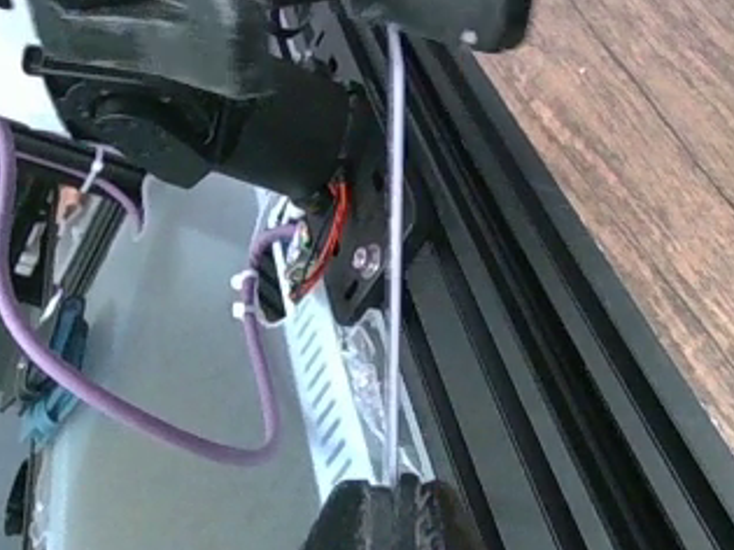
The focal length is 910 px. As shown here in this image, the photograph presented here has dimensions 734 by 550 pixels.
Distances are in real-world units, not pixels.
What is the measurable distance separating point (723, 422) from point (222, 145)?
246mm

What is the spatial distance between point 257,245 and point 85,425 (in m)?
0.319

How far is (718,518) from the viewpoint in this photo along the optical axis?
23.3cm

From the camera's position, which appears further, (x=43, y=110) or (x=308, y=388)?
(x=308, y=388)

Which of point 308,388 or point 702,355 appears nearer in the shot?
point 702,355

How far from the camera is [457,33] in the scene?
14.5 centimetres

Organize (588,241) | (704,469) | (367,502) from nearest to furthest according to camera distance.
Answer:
(367,502) → (704,469) → (588,241)

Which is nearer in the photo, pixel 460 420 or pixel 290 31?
pixel 460 420

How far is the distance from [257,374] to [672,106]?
0.260m

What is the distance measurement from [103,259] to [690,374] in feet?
2.276

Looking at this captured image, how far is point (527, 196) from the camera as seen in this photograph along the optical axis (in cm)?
33.4

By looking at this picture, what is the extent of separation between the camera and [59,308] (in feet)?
2.707

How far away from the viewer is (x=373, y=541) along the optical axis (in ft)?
0.262

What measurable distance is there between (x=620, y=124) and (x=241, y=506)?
27.8 cm

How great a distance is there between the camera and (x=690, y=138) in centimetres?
26.9

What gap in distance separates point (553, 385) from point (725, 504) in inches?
2.87

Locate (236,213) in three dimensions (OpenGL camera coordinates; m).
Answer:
(-0.083, 0.040, -0.585)

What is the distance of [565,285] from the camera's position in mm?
305

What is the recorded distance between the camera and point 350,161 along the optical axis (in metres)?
0.435

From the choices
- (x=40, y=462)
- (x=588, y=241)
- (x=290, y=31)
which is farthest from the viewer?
(x=40, y=462)

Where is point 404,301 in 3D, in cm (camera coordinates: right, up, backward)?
(1.6, -1.1, -38.2)

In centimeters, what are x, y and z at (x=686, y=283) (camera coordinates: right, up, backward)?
(9.1, -0.2, -25.8)

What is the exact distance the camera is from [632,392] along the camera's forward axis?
0.269 meters
